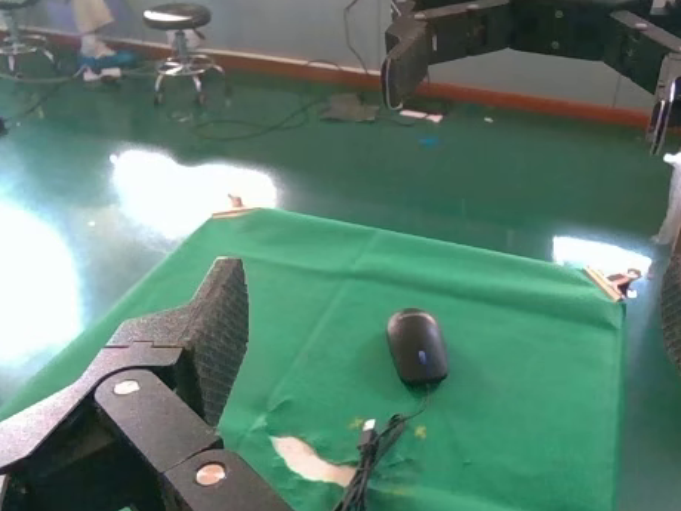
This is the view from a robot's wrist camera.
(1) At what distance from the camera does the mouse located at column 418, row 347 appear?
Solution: Approx. 0.67 m.
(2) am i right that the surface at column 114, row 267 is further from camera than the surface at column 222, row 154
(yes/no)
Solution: No.
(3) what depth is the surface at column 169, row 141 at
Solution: Approx. 2.84 m.
